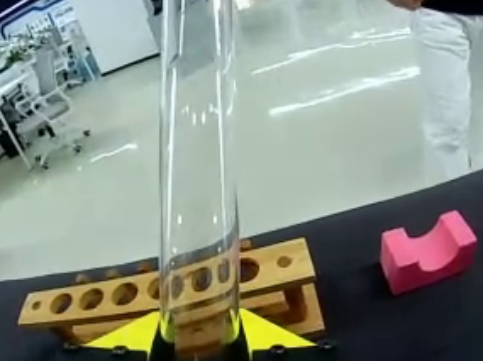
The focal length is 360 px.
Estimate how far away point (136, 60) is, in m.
4.758
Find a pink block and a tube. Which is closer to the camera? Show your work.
Pink block: pixel (414, 263), depth ≈ 24.3 cm
Tube: pixel (200, 221), depth ≈ 9.0 cm
Depths: 9.0 < 24.3
Closer: tube
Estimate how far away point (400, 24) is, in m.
3.212
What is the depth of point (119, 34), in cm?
455.2
